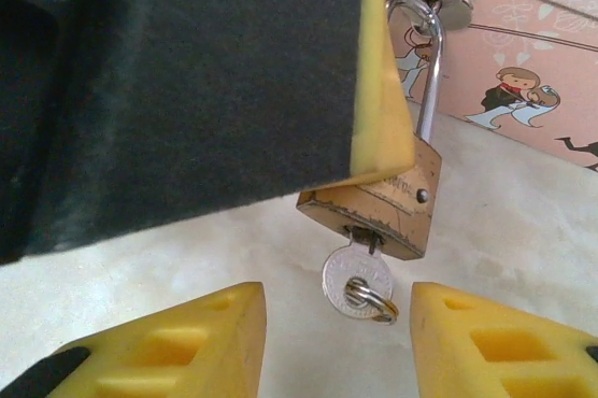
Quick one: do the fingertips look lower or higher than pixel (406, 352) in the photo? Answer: higher
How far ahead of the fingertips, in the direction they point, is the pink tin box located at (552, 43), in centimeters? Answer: about 6.0 cm
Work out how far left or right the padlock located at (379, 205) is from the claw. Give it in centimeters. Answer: right 0.8 cm
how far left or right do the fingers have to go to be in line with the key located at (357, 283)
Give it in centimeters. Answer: right 0.4 cm
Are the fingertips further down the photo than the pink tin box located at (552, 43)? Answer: yes
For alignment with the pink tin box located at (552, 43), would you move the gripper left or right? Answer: right
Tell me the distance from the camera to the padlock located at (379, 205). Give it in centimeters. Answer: about 8.6 cm
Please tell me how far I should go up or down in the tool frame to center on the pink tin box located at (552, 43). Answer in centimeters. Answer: up 4.4 cm
